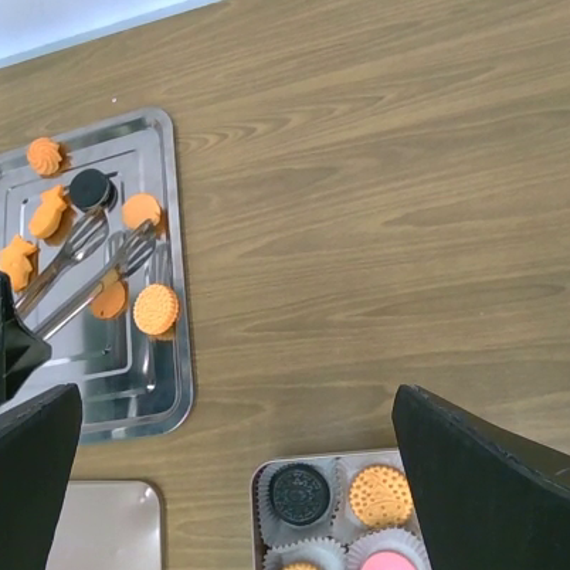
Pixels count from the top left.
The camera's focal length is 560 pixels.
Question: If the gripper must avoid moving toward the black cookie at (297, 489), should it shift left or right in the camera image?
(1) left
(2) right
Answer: 1

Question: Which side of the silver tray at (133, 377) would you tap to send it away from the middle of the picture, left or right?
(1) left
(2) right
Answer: 2

